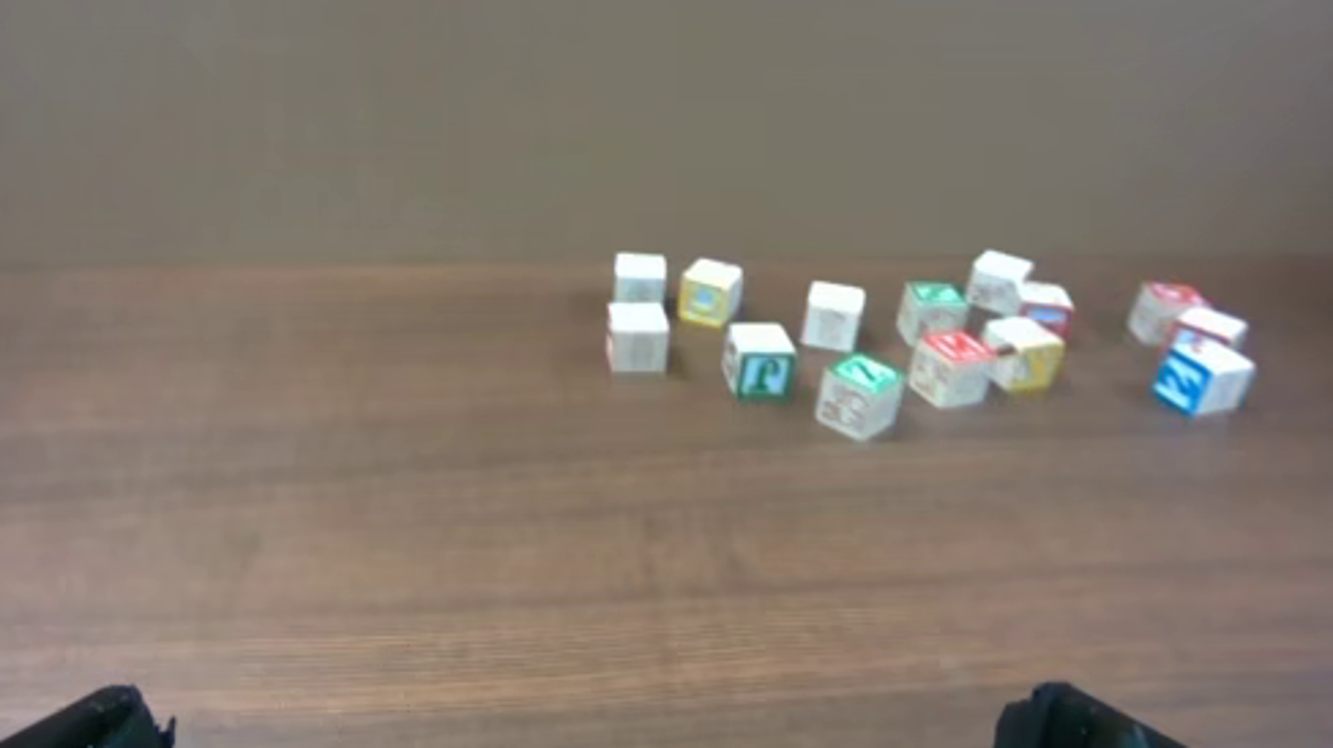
Planning a pinch grasp: is the green-faced cube @ (758, 345) narrower than the 7.5 centimeters finger gap?
Yes.
What's the depth to the green-faced cube @ (758, 345)? (Unit: cm) Tell me briefly.
Around 46.9 centimeters.
what's the real distance the green-faced cube @ (758, 345) to the pale soccer-ball cube @ (859, 380)
(Unit: cm) Tell me briefly.
The distance is about 5.8 centimeters.
Let me know whether the pale soccer-ball cube @ (859, 380) exceeds 2.1 centimeters in width.
Yes.
